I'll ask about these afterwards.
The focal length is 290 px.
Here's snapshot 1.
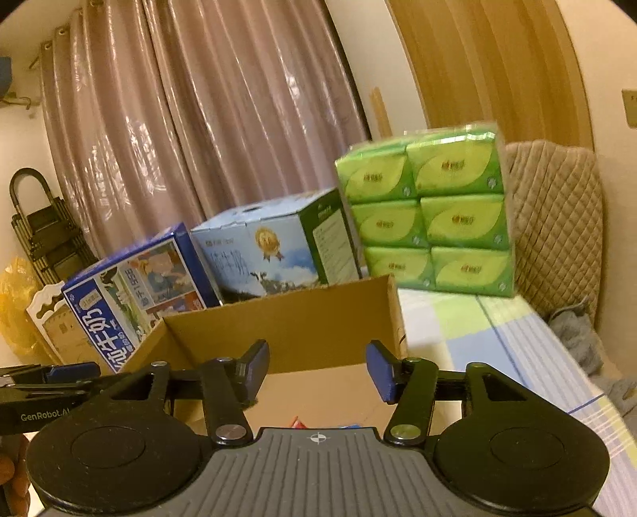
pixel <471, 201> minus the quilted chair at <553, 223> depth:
-5.7 in
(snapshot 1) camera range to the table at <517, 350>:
12.2 in
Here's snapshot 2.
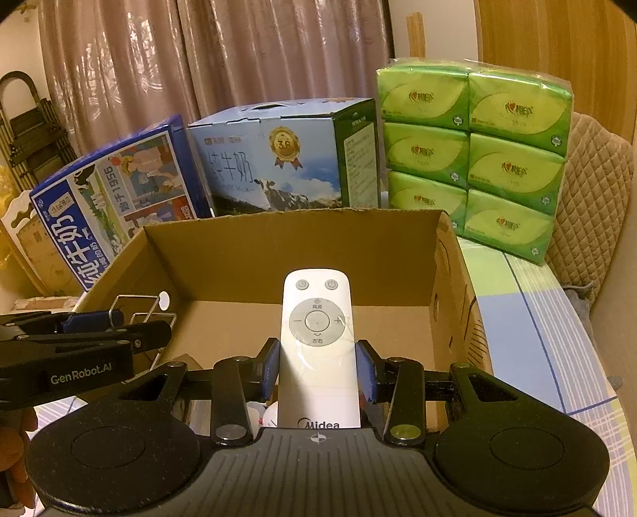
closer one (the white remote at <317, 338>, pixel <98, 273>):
the white remote at <317, 338>
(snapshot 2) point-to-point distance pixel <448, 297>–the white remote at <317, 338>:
5.0 in
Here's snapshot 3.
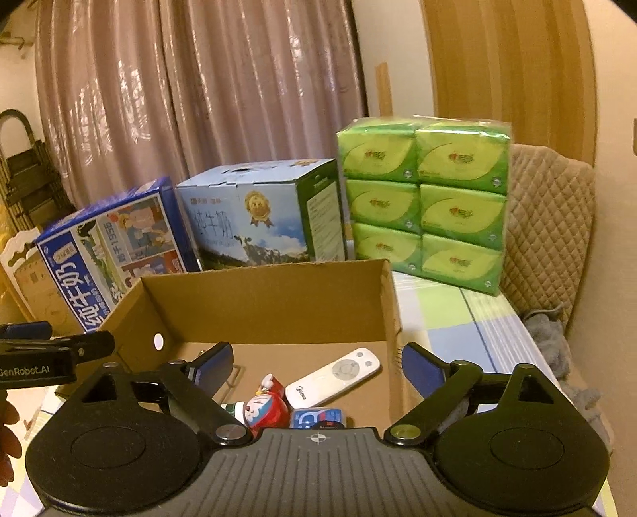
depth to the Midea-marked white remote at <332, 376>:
13.1 in
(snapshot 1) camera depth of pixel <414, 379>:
3.2 in
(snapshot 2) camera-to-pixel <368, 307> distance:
13.5 in
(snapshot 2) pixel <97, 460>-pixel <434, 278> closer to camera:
pixel <97, 460>
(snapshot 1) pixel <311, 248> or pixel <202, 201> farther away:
pixel <202, 201>
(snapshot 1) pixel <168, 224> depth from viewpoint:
57.6 in
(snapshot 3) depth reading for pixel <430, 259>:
17.9 in
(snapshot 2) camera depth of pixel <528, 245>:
13.3 in
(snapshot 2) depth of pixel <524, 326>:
11.2 in
